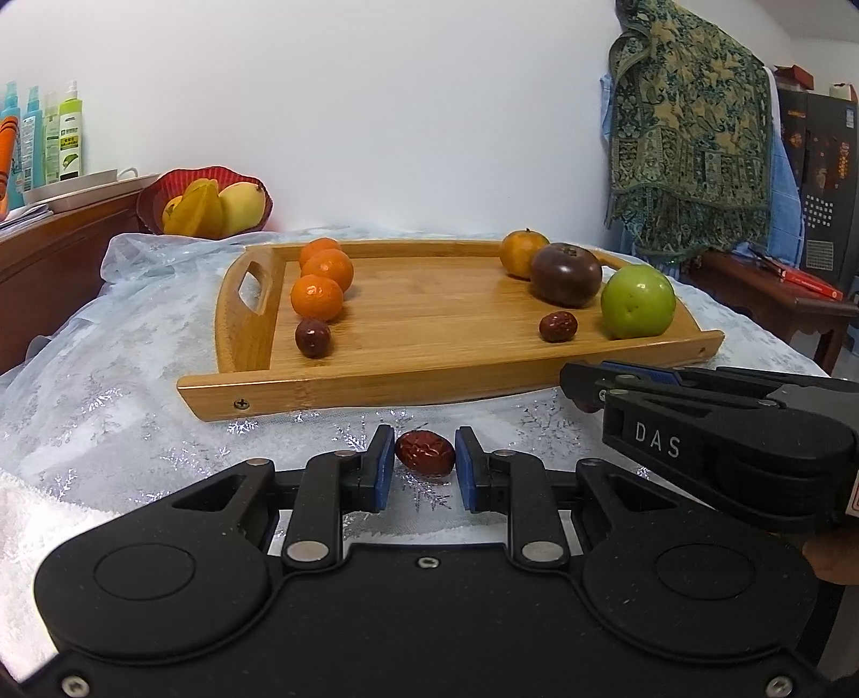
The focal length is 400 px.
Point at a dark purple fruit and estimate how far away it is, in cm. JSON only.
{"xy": [311, 333], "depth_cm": 22.5}
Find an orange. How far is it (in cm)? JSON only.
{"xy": [317, 296], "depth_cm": 25.9}
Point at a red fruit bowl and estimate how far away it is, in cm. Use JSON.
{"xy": [171, 185], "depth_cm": 52.1}
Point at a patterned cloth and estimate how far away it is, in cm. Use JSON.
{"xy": [690, 115], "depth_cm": 65.7}
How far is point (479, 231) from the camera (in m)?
0.794
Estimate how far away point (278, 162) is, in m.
0.648
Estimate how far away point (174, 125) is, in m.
0.558
